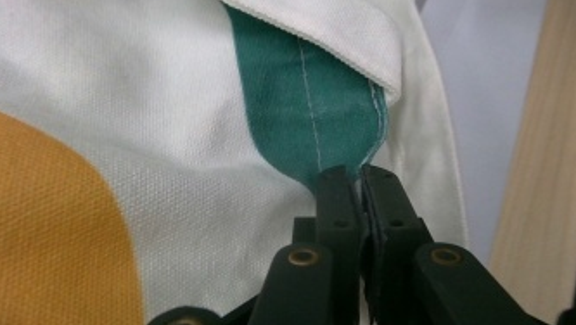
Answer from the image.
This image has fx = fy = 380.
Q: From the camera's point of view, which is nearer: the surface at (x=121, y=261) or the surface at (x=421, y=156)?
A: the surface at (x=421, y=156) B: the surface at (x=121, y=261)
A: B: the surface at (x=121, y=261)
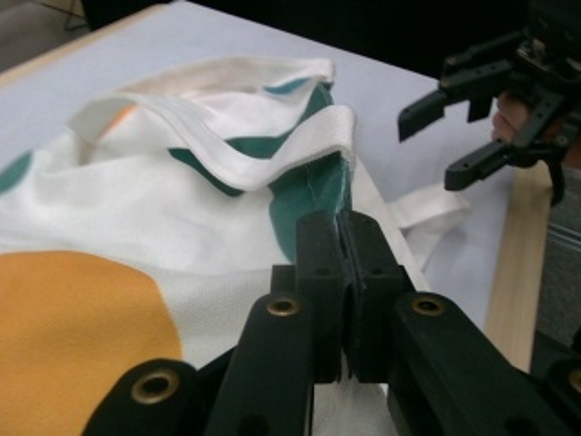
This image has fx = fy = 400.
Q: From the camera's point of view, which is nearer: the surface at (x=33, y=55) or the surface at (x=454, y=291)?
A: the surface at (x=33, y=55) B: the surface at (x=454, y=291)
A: B: the surface at (x=454, y=291)
